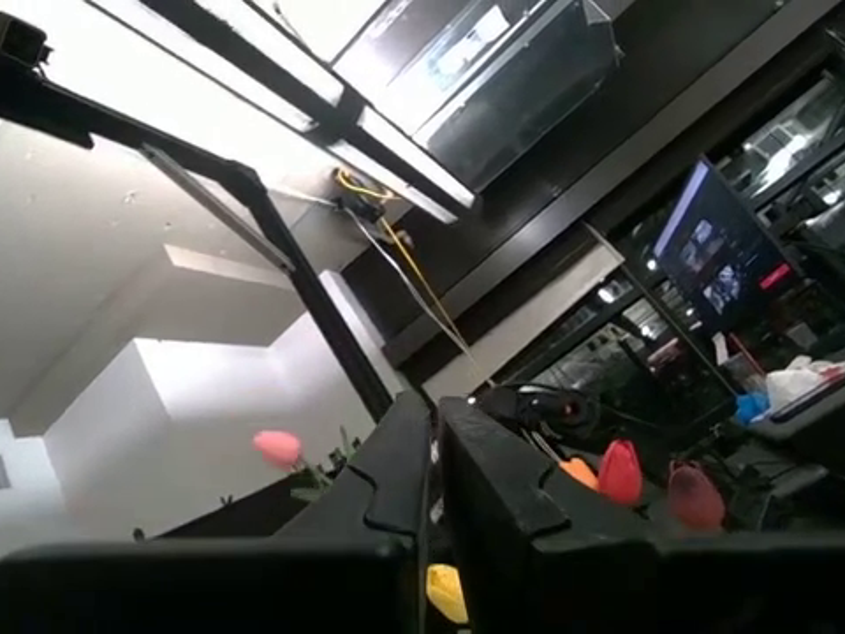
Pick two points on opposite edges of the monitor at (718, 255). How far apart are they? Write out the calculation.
Real size: about 30.7 cm
Edge pixels: (678, 202), (759, 309)
Apparent size = sqrt((759 - 678)^2 + (309 - 202)^2) = 134 px
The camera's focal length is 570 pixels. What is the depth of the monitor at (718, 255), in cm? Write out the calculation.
Depth = focal length * real size / apparent size = 570 * 30.7 / 134 = 130.6 cm
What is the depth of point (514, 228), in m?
3.48
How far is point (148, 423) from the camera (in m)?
3.27
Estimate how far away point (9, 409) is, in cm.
351.2
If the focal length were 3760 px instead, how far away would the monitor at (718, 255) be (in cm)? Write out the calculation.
Depth = focal length * real size / apparent size = 3760 * 30.7 / 134 = 861.4 cm
